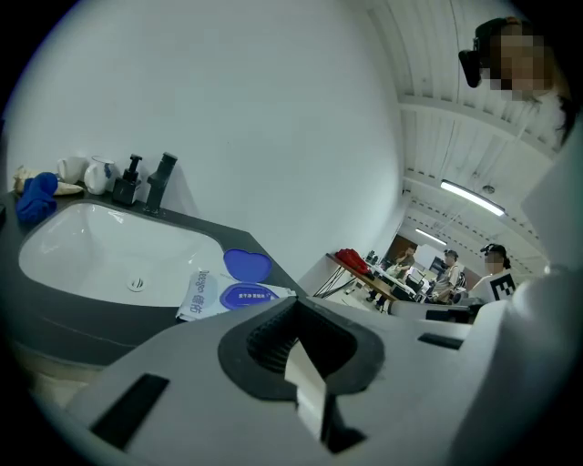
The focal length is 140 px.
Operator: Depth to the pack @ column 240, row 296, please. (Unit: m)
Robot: 0.209 meters
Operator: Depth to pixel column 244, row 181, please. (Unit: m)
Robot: 0.535 meters
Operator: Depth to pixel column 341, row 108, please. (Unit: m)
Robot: 0.670 meters
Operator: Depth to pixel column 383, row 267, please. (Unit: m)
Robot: 2.646 meters
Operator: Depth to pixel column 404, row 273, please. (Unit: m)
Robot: 2.492 meters
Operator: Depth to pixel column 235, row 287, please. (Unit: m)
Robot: 0.224 meters
